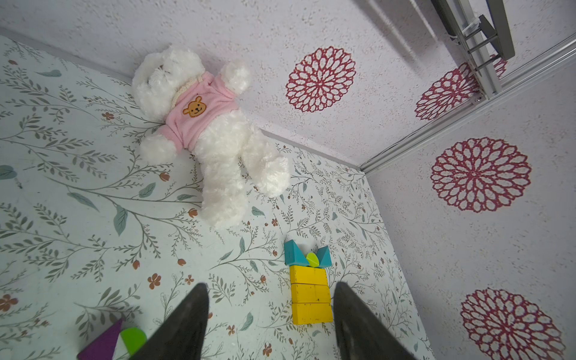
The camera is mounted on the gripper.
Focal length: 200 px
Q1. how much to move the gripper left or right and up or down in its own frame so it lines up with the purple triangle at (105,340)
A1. 6.9 inches to the left, 5.7 inches down.

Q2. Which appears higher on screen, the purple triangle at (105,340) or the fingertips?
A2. The fingertips.

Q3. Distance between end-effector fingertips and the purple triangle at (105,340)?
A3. Roughly 9.2 inches.

